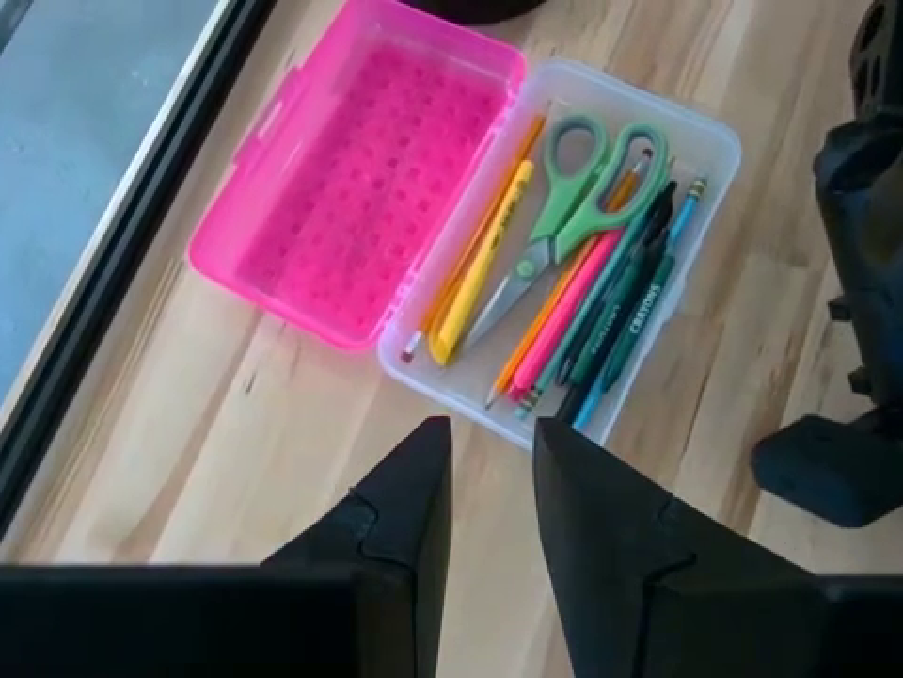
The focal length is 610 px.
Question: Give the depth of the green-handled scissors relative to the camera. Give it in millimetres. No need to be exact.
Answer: 363 mm.

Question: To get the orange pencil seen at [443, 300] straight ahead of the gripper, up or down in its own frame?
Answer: Down.

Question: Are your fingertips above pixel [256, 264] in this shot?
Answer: No.

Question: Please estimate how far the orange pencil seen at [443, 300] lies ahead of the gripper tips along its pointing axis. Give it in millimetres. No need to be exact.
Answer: 256 mm.

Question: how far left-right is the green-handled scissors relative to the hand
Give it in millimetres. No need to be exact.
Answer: Right by 65 mm.

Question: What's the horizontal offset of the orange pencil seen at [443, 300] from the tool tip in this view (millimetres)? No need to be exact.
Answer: Left by 12 mm.

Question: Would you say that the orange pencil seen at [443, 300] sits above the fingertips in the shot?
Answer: Yes.

